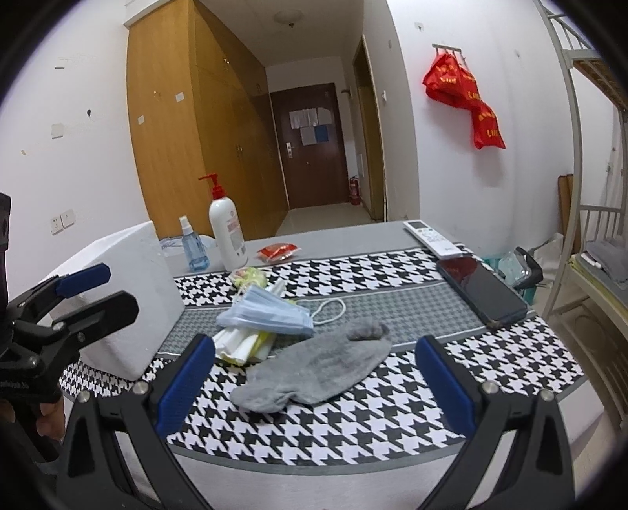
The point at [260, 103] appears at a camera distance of 262.6 cm.
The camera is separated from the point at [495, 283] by 28.1 cm.
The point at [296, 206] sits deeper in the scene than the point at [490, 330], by 378.5 cm.
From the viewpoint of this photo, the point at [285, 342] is 27.8 cm away.
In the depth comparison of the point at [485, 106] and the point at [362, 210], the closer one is the point at [485, 106].
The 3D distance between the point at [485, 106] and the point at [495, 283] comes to 133.8 cm.
